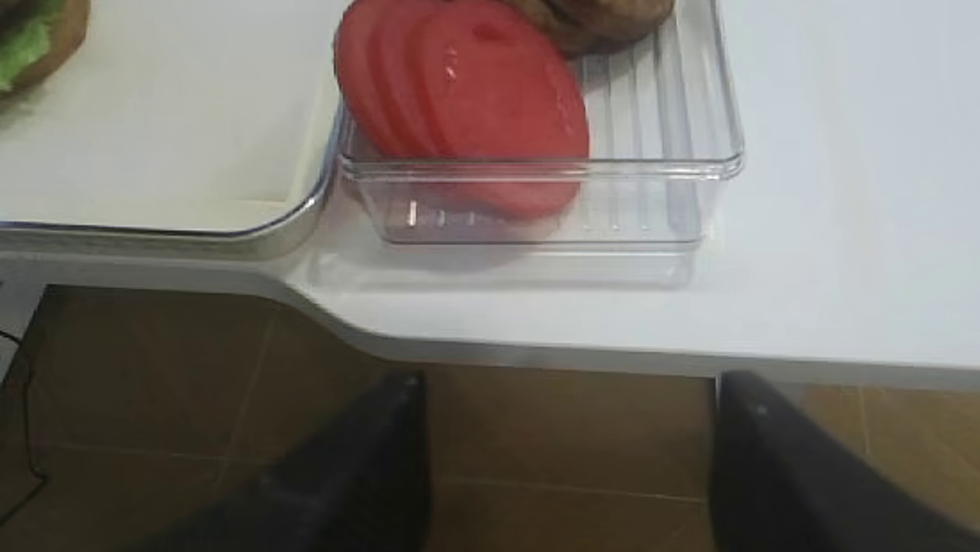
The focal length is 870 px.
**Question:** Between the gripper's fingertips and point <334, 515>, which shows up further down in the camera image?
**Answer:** Point <334, 515>.

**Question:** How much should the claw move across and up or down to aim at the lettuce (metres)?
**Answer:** Left by 0.211 m, up by 0.020 m.

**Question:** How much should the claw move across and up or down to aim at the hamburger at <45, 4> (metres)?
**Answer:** Left by 0.210 m, up by 0.032 m.

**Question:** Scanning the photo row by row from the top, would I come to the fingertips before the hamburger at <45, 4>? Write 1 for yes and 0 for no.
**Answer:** 0.

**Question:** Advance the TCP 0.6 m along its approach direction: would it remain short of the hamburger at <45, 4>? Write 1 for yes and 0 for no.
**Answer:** 0

